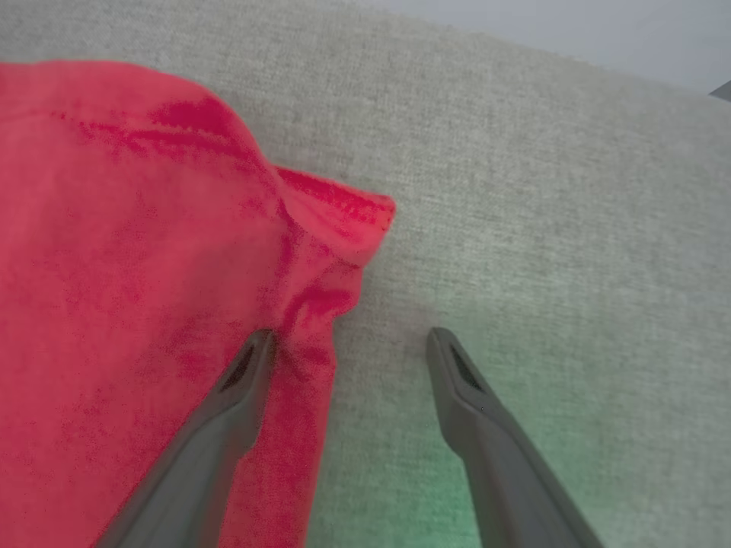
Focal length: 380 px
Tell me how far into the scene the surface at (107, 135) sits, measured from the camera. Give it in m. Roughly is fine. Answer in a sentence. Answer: In camera coordinates, the surface at (107, 135) has a depth of 0.11 m.
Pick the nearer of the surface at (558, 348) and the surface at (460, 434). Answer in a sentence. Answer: Measured from the camera, the closer of the surface at (558, 348) and the surface at (460, 434) is the surface at (460, 434).
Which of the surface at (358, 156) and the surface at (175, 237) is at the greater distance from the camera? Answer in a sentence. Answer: Comparing how far the surface at (358, 156) and the surface at (175, 237) are from the camera, the farther is the surface at (358, 156).
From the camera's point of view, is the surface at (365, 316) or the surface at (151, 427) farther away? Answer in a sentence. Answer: Between the surface at (151, 427) and the surface at (365, 316), the greater distance from the camera belongs to the surface at (365, 316).
